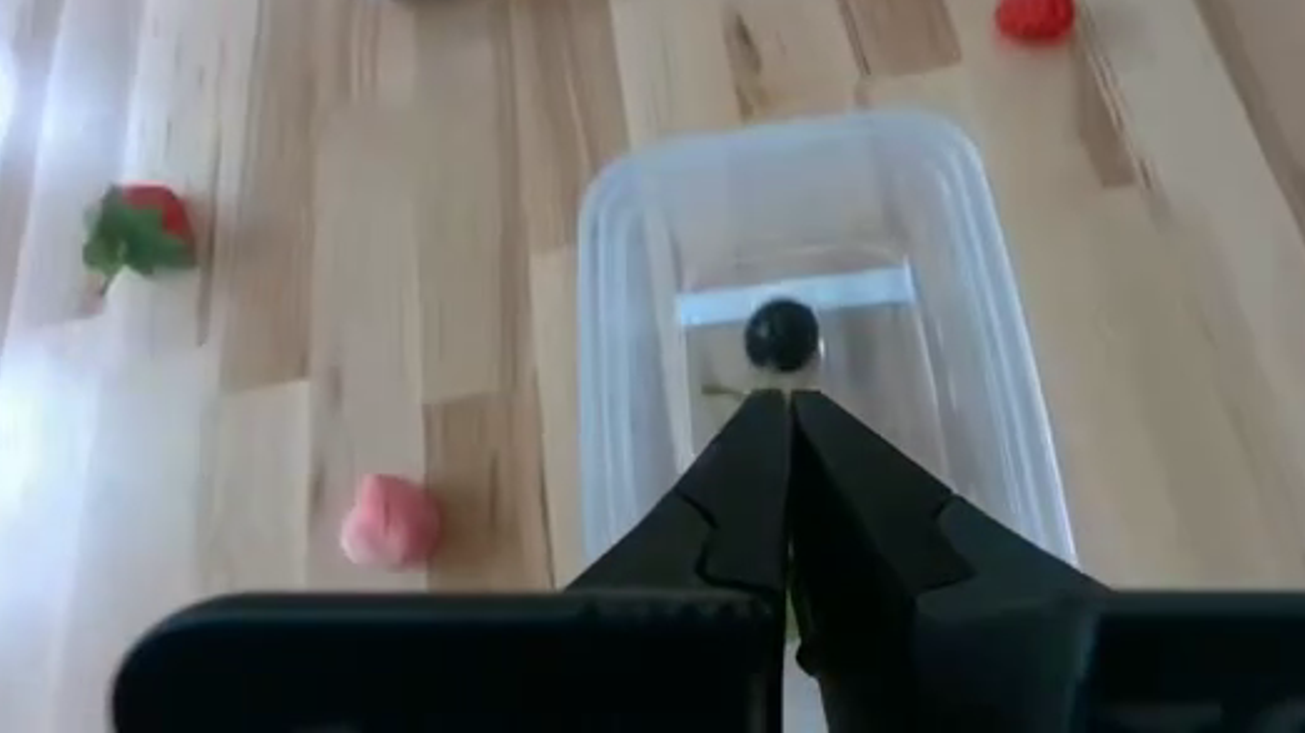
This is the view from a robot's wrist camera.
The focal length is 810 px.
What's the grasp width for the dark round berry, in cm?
2.4 cm
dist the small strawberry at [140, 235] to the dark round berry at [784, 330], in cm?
25.4 cm
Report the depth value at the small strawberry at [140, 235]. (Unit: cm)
31.1 cm
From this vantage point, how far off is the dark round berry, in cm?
26.2 cm
